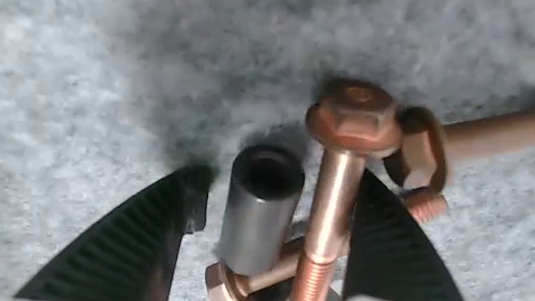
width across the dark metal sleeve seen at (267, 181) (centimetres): 1.6
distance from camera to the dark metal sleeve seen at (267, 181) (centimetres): 10.5
